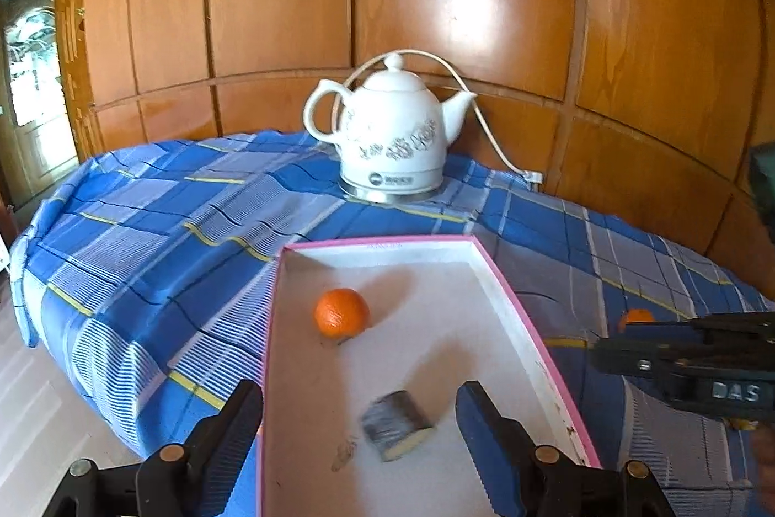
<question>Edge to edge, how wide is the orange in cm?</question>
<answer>~4.0 centimeters.</answer>
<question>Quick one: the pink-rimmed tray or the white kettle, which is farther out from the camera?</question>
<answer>The white kettle.</answer>
